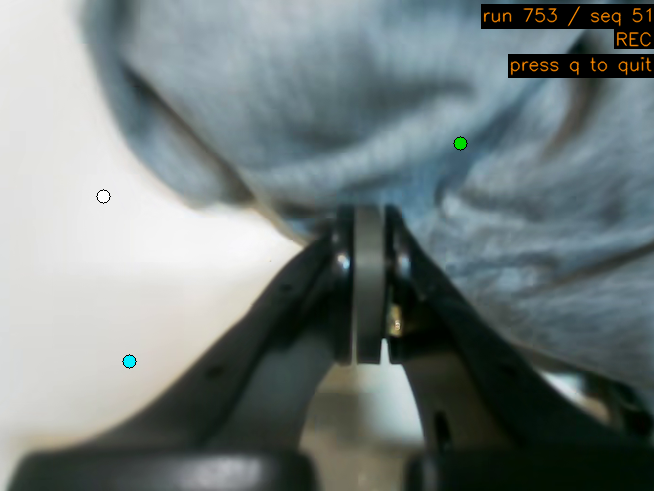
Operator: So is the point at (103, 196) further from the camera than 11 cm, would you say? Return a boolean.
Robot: true
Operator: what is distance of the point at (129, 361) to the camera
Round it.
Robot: Somewhere near 16 cm.
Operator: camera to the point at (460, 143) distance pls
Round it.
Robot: The point at (460, 143) sits about 13 cm away.
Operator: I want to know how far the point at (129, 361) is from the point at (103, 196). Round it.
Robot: 7 cm
